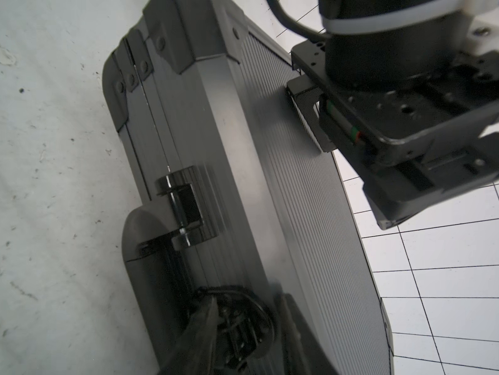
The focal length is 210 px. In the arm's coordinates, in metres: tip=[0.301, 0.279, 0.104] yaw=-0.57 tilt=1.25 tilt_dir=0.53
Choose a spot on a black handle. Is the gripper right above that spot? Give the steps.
Black handle: pixel (150, 276)
Spot straight below the gripper: (260, 308)
Gap right in the image ≈ -0.024 m
Gap up in the image ≈ 0.014 m
Image right, in the arm's axes = (cos(yaw), sin(yaw)) = (cos(-0.57), sin(-0.57)) = (0.842, -0.540)
Image up, in the arm's axes = (-sin(yaw), cos(yaw)) = (0.540, 0.842)
Move = gap right × image right + gap up × image up = -0.024 × (0.842, -0.540) + 0.014 × (0.540, 0.842) = (-0.013, 0.025) m
Target = tip + move = (0.301, 0.279) + (-0.013, 0.025) = (0.288, 0.304) m
Length of the move = √((-0.013)² + 0.025²) = 0.028 m
Lined up (within 0.02 m)? 0.028 ≥ 0.02, so no
